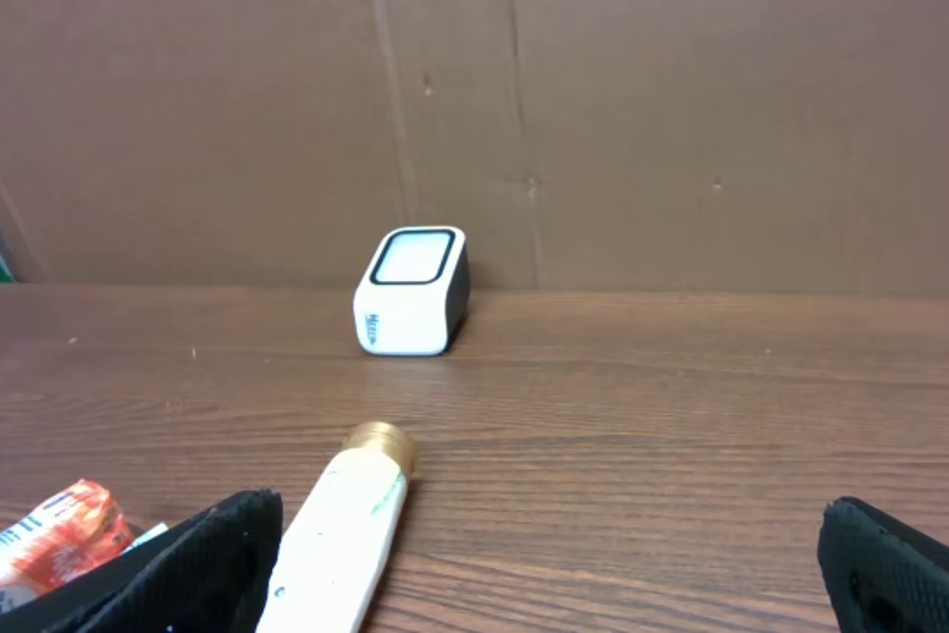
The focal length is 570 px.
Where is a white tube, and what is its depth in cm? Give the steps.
Pixel: (341, 528)
Edges: (295, 519), (389, 547)
Size in pixels = √((389 − 295)² + (547 − 519)²) = 98 px
Real size ≈ 5.5 cm
Depth = focal length × real size / size in pixels = 570 × 5.5 / 98 = 32.0 cm
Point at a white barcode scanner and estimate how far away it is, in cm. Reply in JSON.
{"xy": [412, 291], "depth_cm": 52.3}
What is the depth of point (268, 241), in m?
0.732
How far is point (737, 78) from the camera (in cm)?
53.1
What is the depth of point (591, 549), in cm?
32.0
